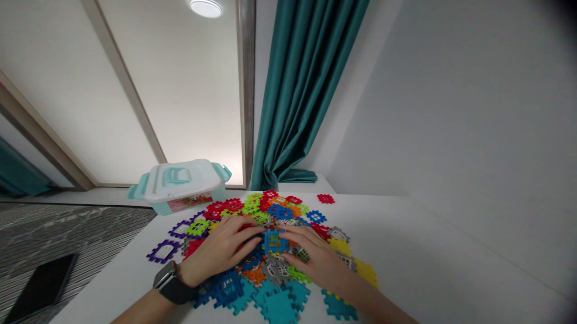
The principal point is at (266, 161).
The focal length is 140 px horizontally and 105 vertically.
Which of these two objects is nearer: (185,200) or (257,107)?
(185,200)

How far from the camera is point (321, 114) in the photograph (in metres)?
0.79

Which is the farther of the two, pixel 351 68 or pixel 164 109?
pixel 164 109

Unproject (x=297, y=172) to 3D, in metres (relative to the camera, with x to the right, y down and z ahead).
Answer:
(0.262, 0.126, 1.189)

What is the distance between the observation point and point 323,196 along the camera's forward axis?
0.54 metres

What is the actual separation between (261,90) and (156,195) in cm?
92.3

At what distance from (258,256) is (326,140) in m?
1.04

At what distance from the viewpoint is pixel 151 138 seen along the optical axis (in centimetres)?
118.3

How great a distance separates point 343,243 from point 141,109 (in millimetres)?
1483

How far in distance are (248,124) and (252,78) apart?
1.149 feet

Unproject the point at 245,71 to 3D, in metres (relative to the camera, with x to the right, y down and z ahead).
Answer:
(-0.118, -0.678, 0.796)

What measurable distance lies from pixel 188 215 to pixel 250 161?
0.79 m

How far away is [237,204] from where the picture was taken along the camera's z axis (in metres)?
0.47

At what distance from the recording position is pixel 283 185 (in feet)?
3.30

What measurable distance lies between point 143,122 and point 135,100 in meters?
0.20

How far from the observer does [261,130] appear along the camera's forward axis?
2.844 feet

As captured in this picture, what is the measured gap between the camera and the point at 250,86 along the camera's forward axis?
83.6 cm

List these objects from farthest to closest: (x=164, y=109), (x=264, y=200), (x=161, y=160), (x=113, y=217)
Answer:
(x=161, y=160), (x=164, y=109), (x=113, y=217), (x=264, y=200)

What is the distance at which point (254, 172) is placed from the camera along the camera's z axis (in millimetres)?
1080

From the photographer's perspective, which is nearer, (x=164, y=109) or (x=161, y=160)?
(x=164, y=109)

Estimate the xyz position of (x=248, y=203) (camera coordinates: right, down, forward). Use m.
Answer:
(-0.060, 0.188, 0.478)

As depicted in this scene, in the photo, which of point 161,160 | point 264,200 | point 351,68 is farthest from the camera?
point 161,160

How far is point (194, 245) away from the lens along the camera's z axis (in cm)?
32.1
